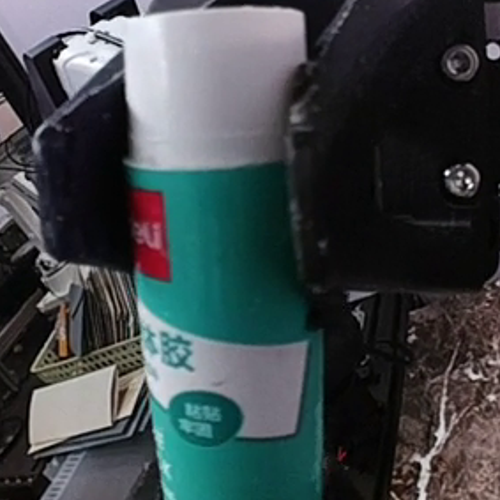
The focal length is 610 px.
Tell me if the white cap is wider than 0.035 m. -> No
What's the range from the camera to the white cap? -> 0.061 m
